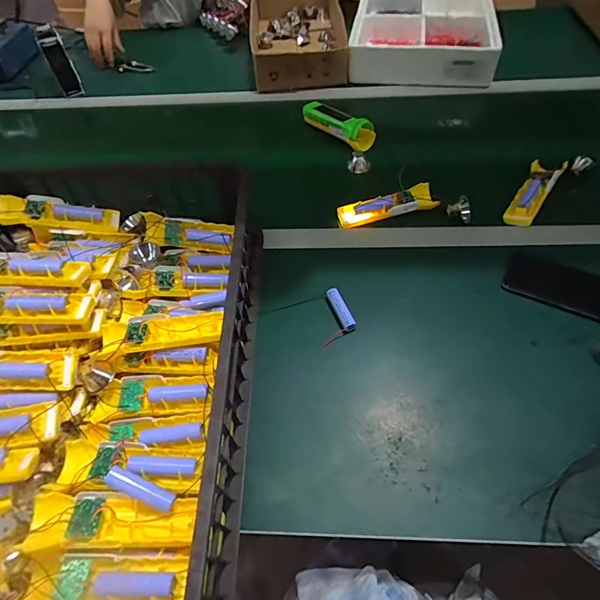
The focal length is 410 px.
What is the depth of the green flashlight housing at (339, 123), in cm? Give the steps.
Edges: (305, 104), (374, 143)
Physical size ≈ 15.7 cm
Size in pixels = sqrt((374 - 305)^2 + (143 - 104)^2) = 79 px
Depth = focal length * physical size / size in pixels = 410 * 15.7 / 79 = 81.5 cm
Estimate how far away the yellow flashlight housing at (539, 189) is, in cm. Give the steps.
Edges: (565, 161), (523, 226)
Physical size ≈ 13.2 cm
Size in pixels = sqrt((565 - 523)^2 + (226 - 161)^2) = 77 px
Depth = focal length * physical size / size in pixels = 410 * 13.2 / 77 = 70.3 cm
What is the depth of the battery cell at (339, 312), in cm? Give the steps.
Edges: (329, 288), (351, 331)
Physical size ≈ 6.7 cm
Size in pixels = sqrt((351 - 329)^2 + (331 - 288)^2) = 48 px
Depth = focal length * physical size / size in pixels = 410 * 6.7 / 48 = 57.2 cm
